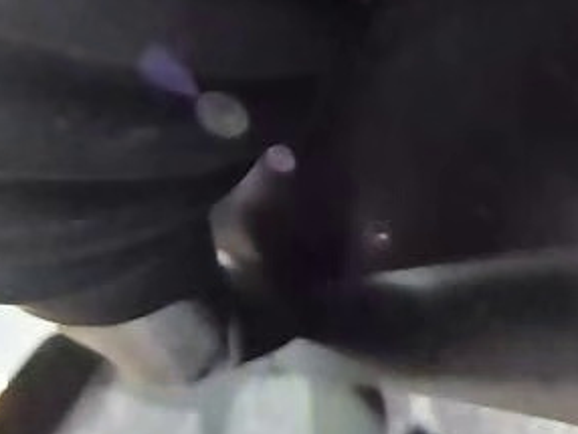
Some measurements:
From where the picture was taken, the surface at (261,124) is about 0.073 m away.
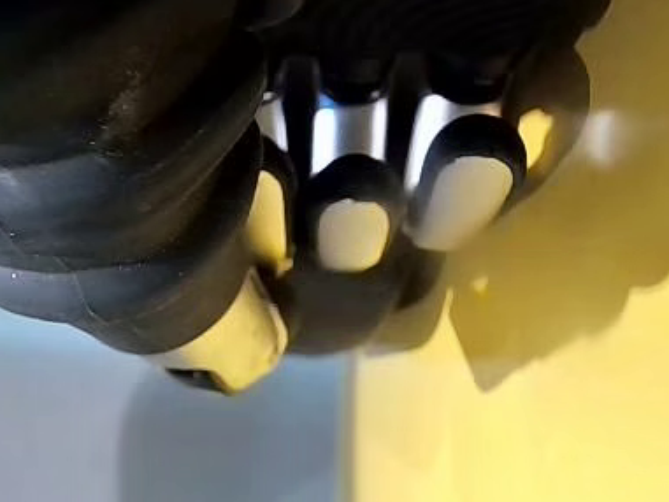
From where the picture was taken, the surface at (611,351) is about 0.124 m away.
